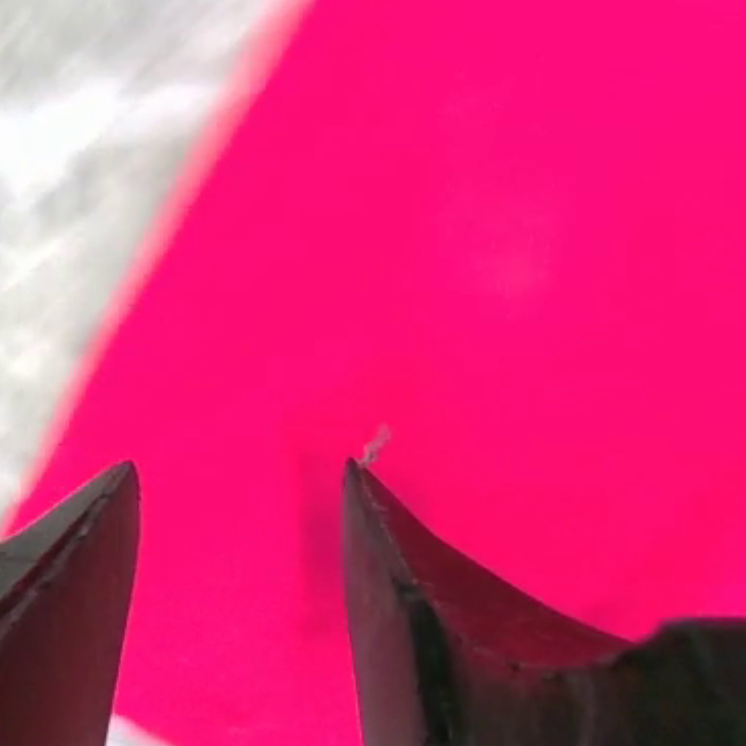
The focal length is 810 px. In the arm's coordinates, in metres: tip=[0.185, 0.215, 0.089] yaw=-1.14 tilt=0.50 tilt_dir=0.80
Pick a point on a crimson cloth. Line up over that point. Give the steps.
Crimson cloth: at (546, 213)
Where the gripper would land: (301, 345)
Error right in the picture ≈ 0.057 m
Error up in the picture ≈ 0.038 m
Picture right, in the arm's axes = (cos(yaw), sin(yaw)) = (cos(-1.14), sin(-1.14)) = (0.418, -0.909)
Picture up, in the arm's axes = (-sin(yaw), cos(yaw)) = (0.909, 0.418)
Move = error right · picture right + error up · picture up = 0.057 · (0.418, -0.909) + 0.038 · (0.909, 0.418) = (0.058, -0.036) m
Goal = tip + move = (0.185, 0.215) + (0.058, -0.036) = (0.243, 0.179) m
Length of the move = √(0.058² + (-0.036)²) = 0.068 m
Lined up before moving (within 0.02 m)? 0.068 ≥ 0.02, so no
